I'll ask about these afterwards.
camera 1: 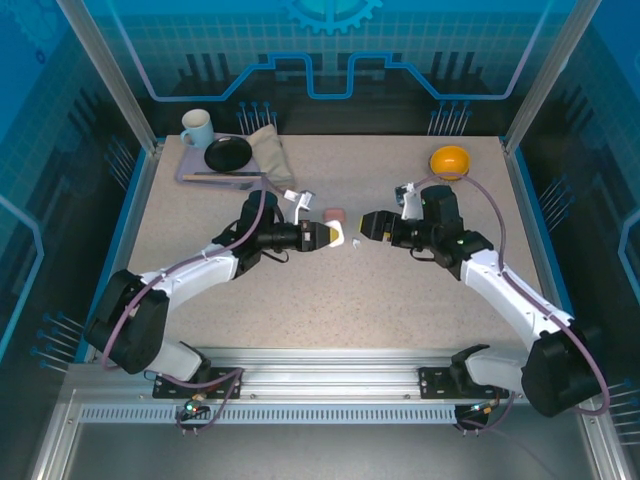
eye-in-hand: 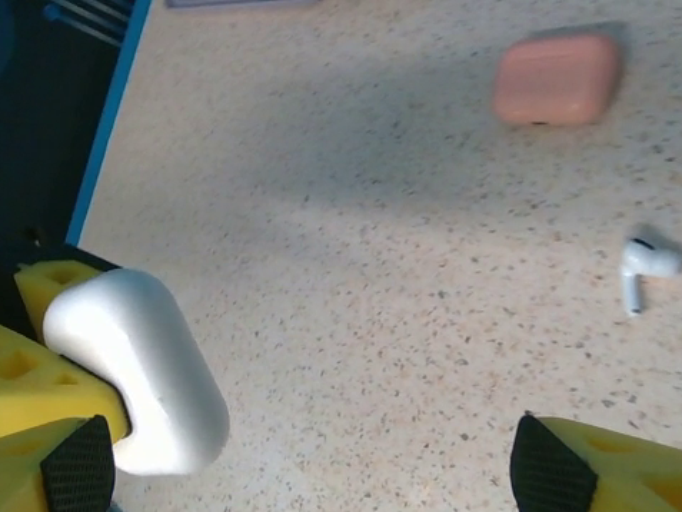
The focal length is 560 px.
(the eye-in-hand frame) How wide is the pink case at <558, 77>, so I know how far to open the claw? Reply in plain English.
Probably around 56 mm.

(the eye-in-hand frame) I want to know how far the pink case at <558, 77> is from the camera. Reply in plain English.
The camera is 267 mm from the pink case at <558, 77>.

